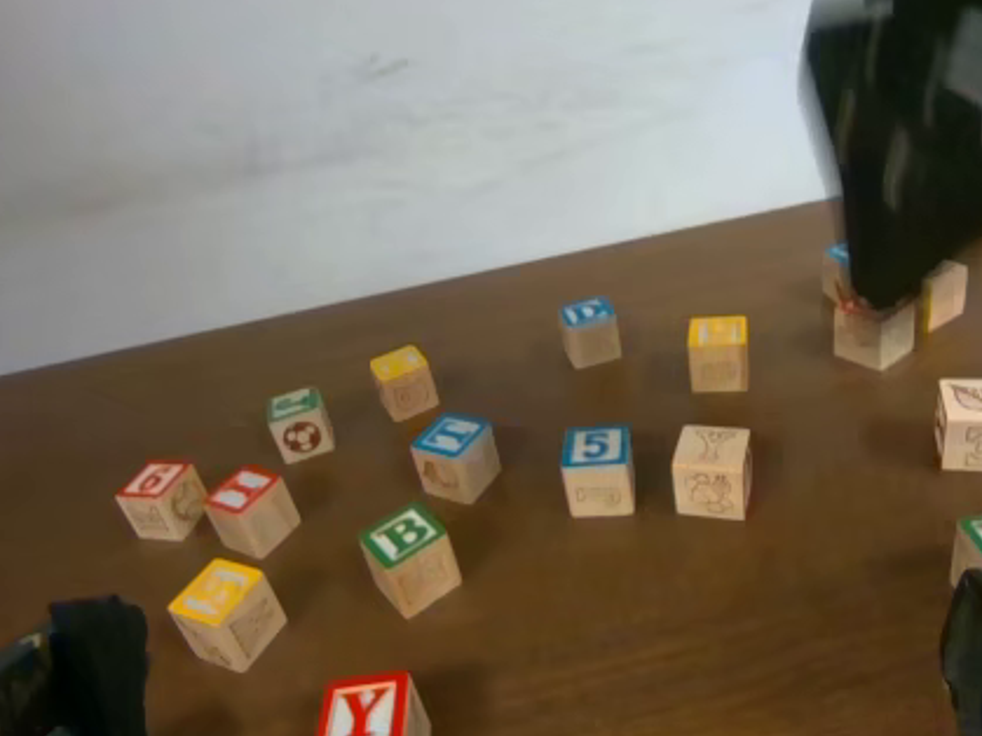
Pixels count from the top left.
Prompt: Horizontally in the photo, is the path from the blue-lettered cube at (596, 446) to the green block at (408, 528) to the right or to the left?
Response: Left

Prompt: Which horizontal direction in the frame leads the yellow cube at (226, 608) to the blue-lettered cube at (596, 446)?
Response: Right

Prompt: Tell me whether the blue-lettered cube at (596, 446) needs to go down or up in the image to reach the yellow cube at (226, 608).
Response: Down

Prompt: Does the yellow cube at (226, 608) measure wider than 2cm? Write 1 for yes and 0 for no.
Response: 1

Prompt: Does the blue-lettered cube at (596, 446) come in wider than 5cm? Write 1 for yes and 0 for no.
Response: 0

